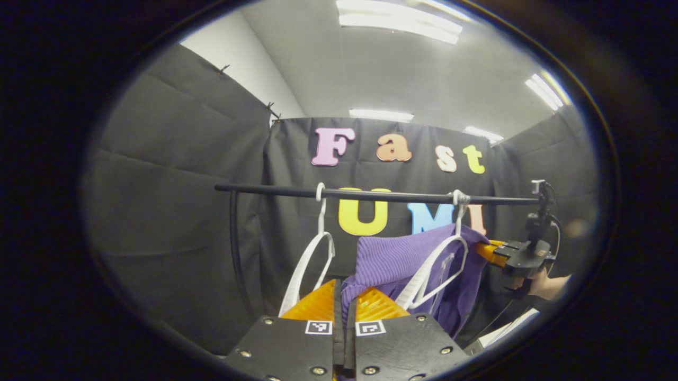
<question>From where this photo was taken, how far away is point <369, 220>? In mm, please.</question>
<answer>914 mm</answer>
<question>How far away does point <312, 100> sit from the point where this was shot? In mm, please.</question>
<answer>2458 mm</answer>
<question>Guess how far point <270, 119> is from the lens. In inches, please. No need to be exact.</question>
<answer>46 in</answer>
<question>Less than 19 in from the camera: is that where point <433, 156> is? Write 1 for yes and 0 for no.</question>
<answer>0</answer>
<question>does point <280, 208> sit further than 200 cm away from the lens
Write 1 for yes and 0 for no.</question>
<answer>0</answer>
